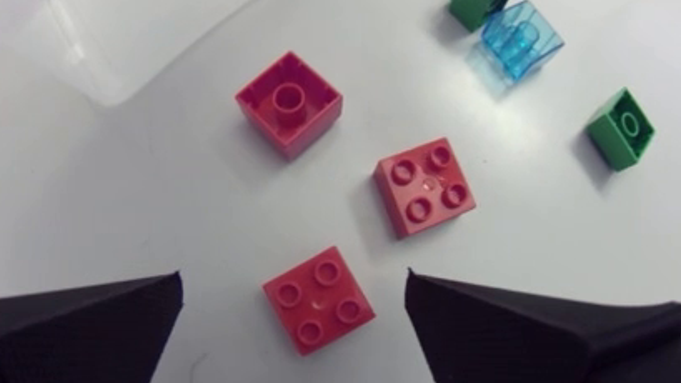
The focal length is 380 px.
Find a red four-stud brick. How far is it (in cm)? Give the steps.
Pixel: (320, 300)
Edge pixels: (280, 323), (355, 280)
Size in pixels = sqrt((355 - 280)**2 + (323 - 280)**2) = 86 px
Real size ~ 3.2 cm
Depth = focal length * real size / size in pixels = 380 * 3.2 / 86 = 14.1 cm
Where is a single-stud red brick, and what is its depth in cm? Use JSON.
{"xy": [287, 102], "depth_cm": 15.7}
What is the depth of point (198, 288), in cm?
15.6
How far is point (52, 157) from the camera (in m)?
0.178
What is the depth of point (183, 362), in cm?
14.9
